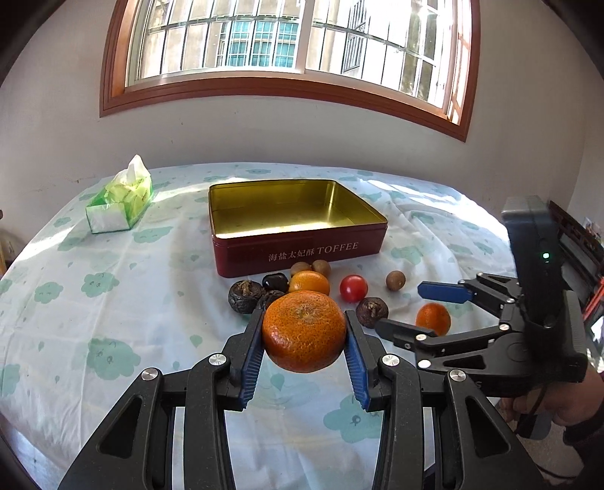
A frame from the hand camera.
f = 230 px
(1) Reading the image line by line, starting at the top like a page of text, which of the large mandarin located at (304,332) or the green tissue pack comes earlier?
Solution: the green tissue pack
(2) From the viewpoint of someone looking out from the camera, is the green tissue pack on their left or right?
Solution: left
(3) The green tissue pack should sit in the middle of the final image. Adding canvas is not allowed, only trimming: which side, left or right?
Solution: right
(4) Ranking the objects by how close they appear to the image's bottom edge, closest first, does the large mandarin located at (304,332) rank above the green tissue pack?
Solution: yes
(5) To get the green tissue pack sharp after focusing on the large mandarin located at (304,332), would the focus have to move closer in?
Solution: no
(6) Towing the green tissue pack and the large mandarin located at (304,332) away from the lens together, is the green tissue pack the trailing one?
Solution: no
